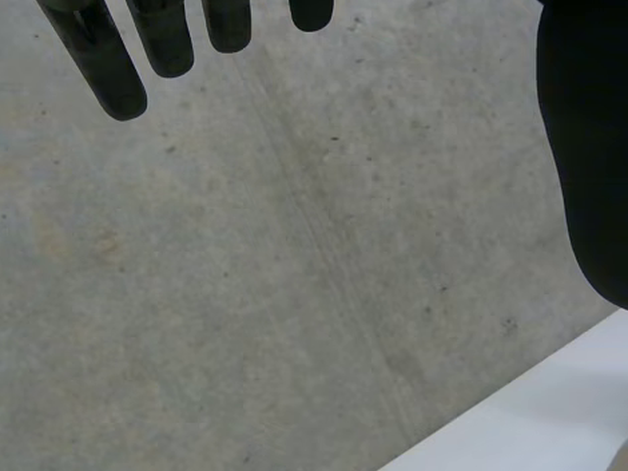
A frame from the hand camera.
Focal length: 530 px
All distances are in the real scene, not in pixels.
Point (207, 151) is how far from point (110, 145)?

117 mm

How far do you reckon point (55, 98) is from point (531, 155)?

681 mm

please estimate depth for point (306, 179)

710 mm

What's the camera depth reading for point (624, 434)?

515 mm

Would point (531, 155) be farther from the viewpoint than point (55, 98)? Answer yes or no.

yes

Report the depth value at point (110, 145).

644 mm

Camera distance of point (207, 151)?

677 mm

